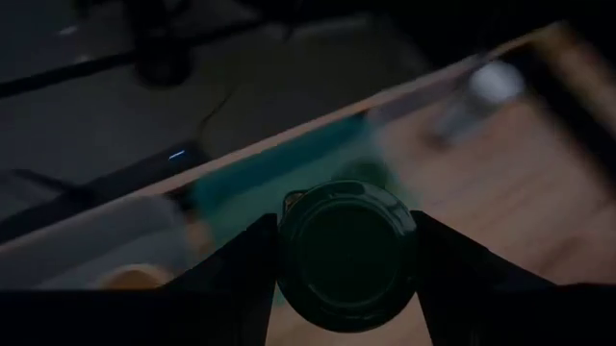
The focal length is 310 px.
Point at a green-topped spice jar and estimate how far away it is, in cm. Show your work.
Pixel: (347, 252)
Endpoints: (281, 255), (416, 257)
Size in the image = √((416 - 281)² + (257 - 255)²) = 135 px
Real size ≈ 4.0 cm
Depth = focal length × real size / size in the image = 310 × 4.0 / 135 = 9.2 cm
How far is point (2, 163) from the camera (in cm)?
109.5
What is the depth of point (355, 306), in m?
0.091
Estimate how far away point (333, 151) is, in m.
0.375
